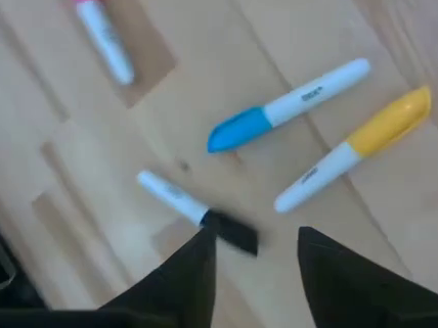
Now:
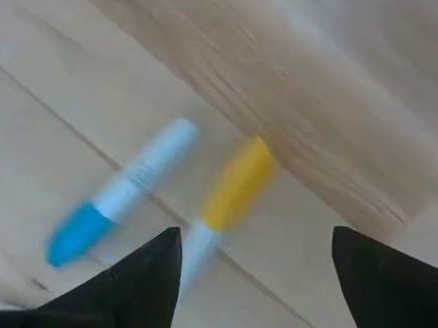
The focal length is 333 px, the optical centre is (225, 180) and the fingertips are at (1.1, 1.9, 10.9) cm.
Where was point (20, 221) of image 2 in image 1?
[190, 111]
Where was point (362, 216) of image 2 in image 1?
out of view
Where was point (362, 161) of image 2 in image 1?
out of view
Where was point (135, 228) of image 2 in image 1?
[282, 139]
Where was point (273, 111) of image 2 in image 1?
out of view
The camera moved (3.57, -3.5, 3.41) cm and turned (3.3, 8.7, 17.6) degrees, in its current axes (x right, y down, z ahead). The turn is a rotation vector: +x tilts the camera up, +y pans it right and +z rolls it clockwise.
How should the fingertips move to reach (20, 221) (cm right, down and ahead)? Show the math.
Match in image 1: (190, 111)
Lens distortion: small
Without the rotation = (190, 111) rotated by (-3.3, -8.7, -17.6) degrees = (122, 151)
Disparity in x = 122 - 20 = 102 px
Pixels from centre = 122 - 225 = -103 px
Depth = (focal length * move right - pixels from centre * move ahead) / disparity = (333 * 3.57 - (-103) * 3.41) / 102 = (1188.81 - (-351.23)) / 102 = 1540.04 / 102 = 15.1 cm
Right of the camera = (x - centre x) * depth / focal length = (20 - 225) * 15.1 / 333 = -9.3 cm
Down from the camera = (y - centre y) * depth / focal length = (221 - 180) * 15.1 / 333 = 1.9 cm
From the fingertips = (right, down, depth) - fingertips = (-9.3, 1.9, 15.1) - (1.1, 1.9, 10.9) = (-10.4, 0.0, 4.2) cm
Between the fingers? no
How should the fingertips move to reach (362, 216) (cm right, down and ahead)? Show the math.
Match in image 1: out of view, so can't triangulate
Depth by eye ~ 12.3 cm
Right of the camera = (x - centre x) * depth / focal length = (362 - 225) * 12.3 / 333 = 5.1 cm
Down from the camera = (y - centre y) * depth / focal length = (216 - 180) * 12.3 / 333 = 1.3 cm
From the fingertips = (right, down, depth) - fingertips = (5.1, 1.3, 12.3) - (1.1, 1.9, 10.9) = (4.0, -0.6, 1.4) cm
Between the fingers? maybe
